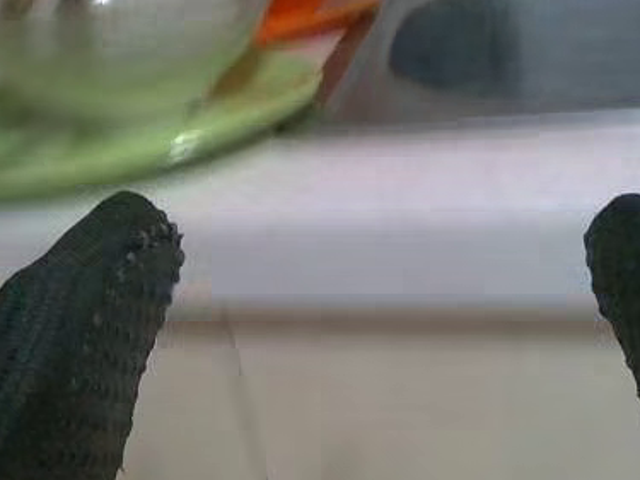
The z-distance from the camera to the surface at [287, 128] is 30.1 centimetres.
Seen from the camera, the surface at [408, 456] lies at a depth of 29.1 centimetres.
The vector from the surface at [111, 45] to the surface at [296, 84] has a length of 8.5 centimetres.
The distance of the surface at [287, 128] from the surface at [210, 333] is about 9.5 centimetres.
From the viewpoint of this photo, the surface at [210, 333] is 26.9 centimetres away.
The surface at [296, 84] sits 31.6 centimetres from the camera.
